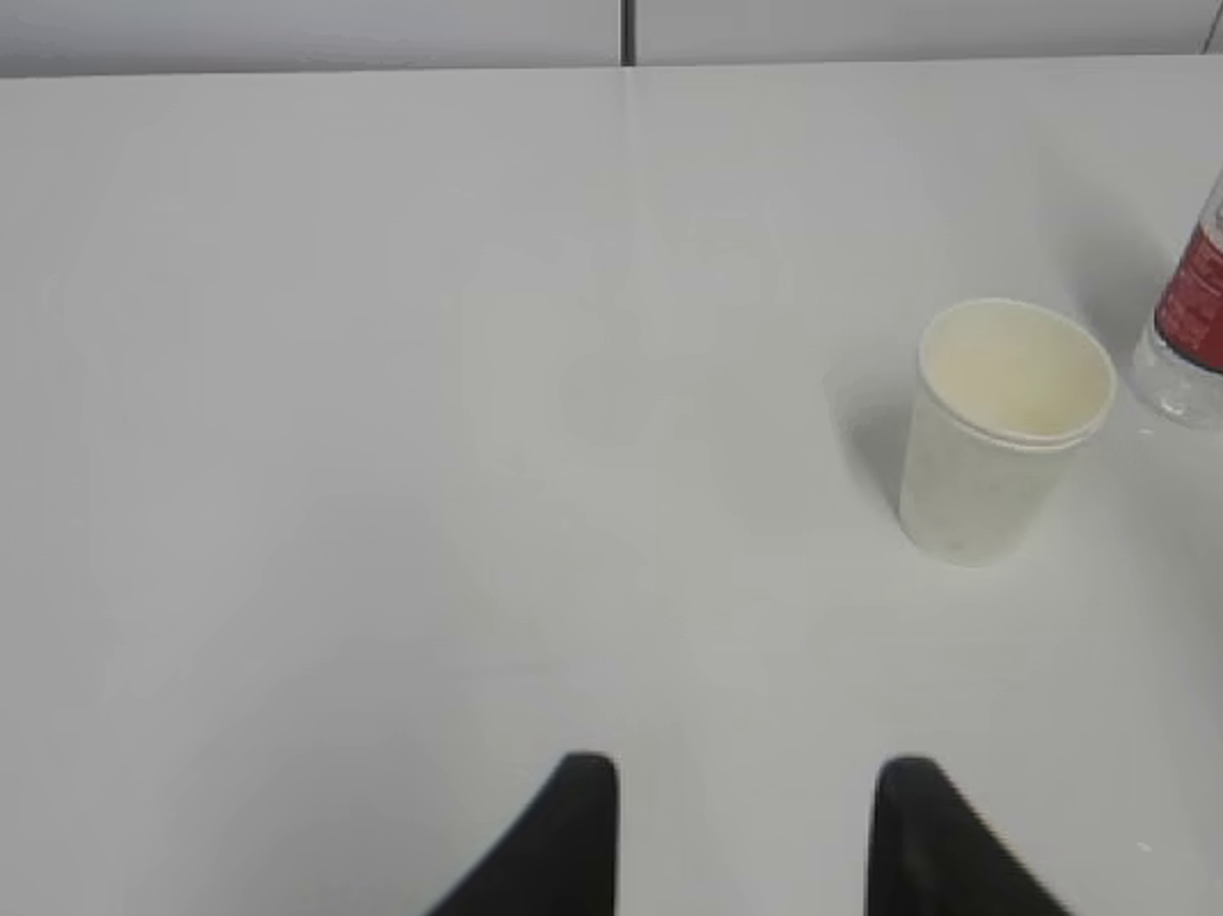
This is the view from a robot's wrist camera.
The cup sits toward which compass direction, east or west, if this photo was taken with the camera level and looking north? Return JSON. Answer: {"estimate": "east"}
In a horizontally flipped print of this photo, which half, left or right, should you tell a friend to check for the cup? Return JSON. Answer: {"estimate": "left"}
